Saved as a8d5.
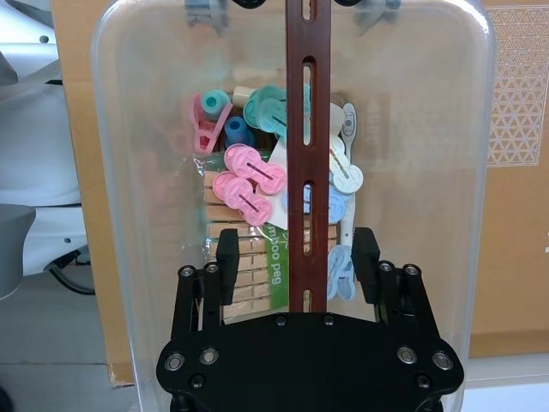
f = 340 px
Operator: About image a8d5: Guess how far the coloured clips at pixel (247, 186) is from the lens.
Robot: The camera is 0.266 metres from the coloured clips at pixel (247, 186).
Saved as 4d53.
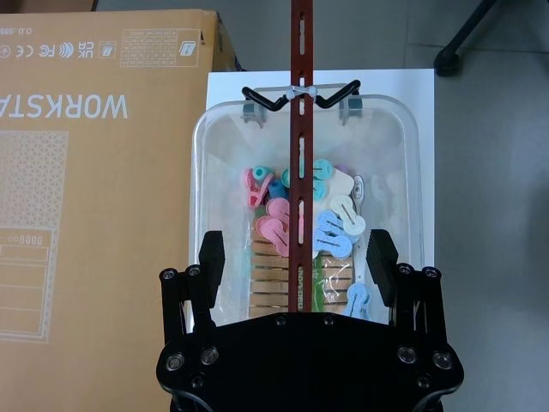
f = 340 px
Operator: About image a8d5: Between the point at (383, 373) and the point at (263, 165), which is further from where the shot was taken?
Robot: The point at (263, 165) lies farther out.
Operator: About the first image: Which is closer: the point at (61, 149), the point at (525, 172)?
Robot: the point at (525, 172)
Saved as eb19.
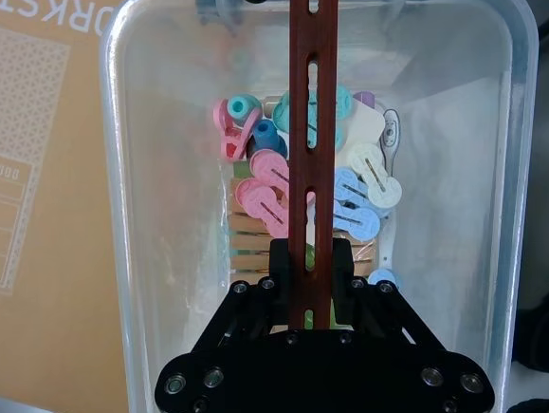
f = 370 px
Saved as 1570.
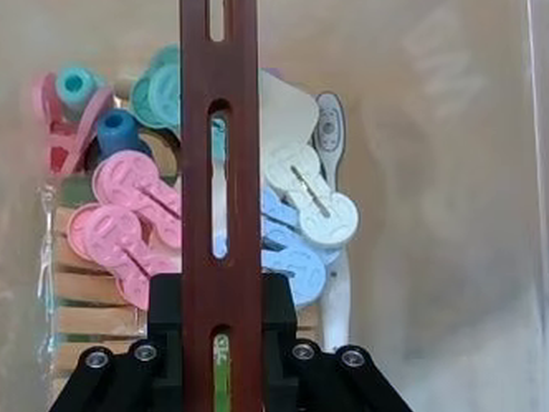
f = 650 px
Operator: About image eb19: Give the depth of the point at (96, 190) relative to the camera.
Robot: 0.476 metres or so.
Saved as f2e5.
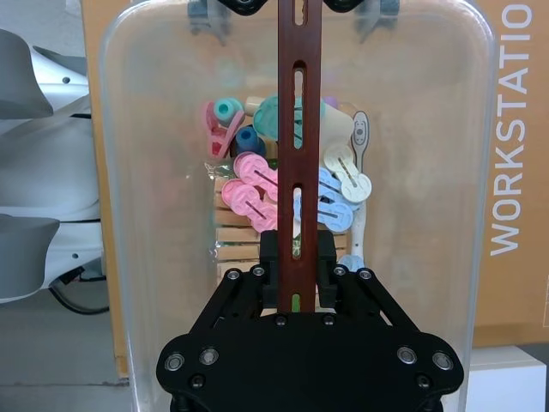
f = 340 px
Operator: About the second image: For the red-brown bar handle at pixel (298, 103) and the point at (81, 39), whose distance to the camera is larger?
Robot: It would be the point at (81, 39).
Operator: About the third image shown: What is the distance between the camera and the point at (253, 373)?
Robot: It's 0.111 metres away.
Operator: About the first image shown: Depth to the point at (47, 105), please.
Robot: Looks like 0.427 metres.
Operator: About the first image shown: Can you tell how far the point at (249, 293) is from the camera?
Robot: Estimated at 0.300 metres.
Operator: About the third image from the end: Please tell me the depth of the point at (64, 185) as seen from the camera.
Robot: I'd estimate 0.478 metres.
